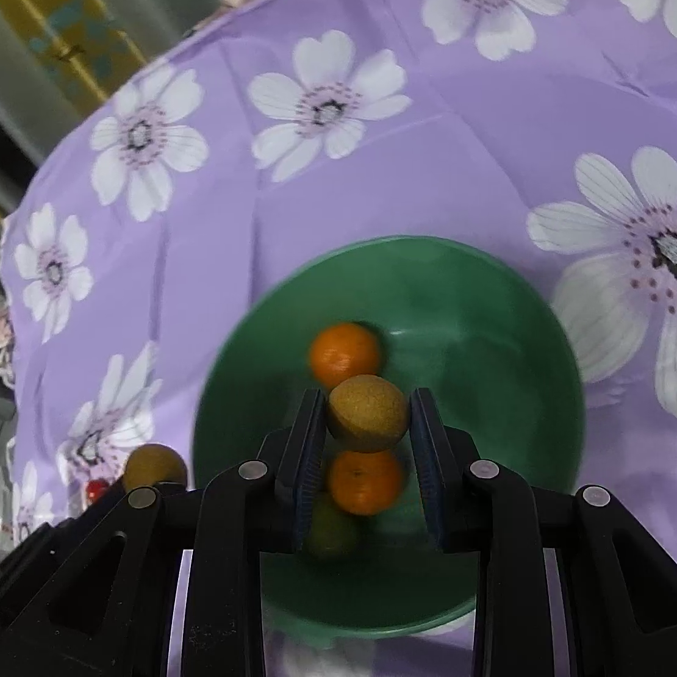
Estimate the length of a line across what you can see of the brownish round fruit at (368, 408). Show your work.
Real span ≈ 2.5 cm
Endpoints: (366, 375), (371, 450)
Span in the image = sqrt((371 - 366)^2 + (450 - 375)^2) = 75 px
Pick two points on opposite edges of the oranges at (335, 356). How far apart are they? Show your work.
Real span ≈ 4.8 cm
Endpoints: (308, 366), (378, 341)
Span in the image = sqrt((378 - 308)^2 + (366 - 341)^2) = 74 px
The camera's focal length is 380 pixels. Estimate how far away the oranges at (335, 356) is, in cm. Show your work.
Depth = focal length * real span / span in the image = 380 * 4.8 / 74 = 24.6 cm
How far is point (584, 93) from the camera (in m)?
0.344
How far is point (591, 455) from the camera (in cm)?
17.1
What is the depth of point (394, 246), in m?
0.208
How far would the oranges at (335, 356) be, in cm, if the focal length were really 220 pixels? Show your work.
Depth = focal length * real span / span in the image = 220 * 4.8 / 74 = 14.3 cm
